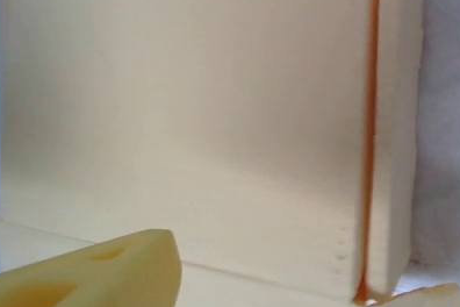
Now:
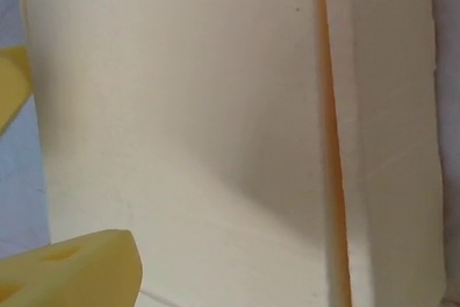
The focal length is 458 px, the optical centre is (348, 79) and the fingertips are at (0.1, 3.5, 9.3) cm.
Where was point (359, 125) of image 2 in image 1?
[394, 94]
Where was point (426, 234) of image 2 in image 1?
[405, 197]
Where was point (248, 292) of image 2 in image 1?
[264, 240]
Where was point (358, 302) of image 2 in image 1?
[376, 236]
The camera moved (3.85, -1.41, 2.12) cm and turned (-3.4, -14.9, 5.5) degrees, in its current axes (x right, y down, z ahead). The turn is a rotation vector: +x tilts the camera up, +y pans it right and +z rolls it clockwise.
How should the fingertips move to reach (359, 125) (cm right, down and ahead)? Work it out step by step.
Same point in image 1: (394, 94)
Lens distortion: small
Without the rotation = (394, 94) rotated by (3.4, 14.9, -5.5) degrees = (520, 56)
Shift in x = 520 - 359 = 161 px
Pixels from centre = 520 - 348 = 172 px
Depth = (focal length × move right - pixels from centre × move ahead) / shift = (458 × 3.85 - 172 × 2.12) / 161 = (1763.3 - 364.64) / 161 = 1398.66 / 161 = 8.7 cm
Right of the camera = (x - centre x) × depth / focal length = (359 - 348) × 8.7 / 458 = 0.2 cm
Down from the camera = (y - centre y) × depth / focal length = (125 - 79) × 8.7 / 458 = 0.9 cm
Offset = (right, down, depth) - fingertips = (0.2, 0.9, 8.7) - (0.1, 3.5, 9.3) = (0.1, -2.6, -0.6) cm
Between the fingers? no
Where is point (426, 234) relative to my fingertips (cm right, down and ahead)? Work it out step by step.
Same point in image 1: (405, 197)
Lens distortion: small
Without the rotation = (405, 197) rotated by (3.4, 14.9, -5.5) degrees = (542, 164)
Shift in x = 542 - 426 = 116 px
Pixels from centre = 542 - 348 = 194 px
Depth = (focal length × move right - pixels from centre × move ahead) / shift = (458 × 3.85 - 194 × 2.12) / 116 = (1763.3 - 411.28) / 116 = 1352.02 / 116 = 11.7 cm
Right of the camera = (x - centre x) × depth / focal length = (426 - 348) × 11.7 / 458 = 2.0 cm
Down from the camera = (y - centre y) × depth / focal length = (234 - 79) × 11.7 / 458 = 4.0 cm
Offset = (right, down, depth) - fingertips = (2.0, 4.0, 11.7) - (0.1, 3.5, 9.3) = (1.9, 0.5, 2.4) cm
Between the fingers? no
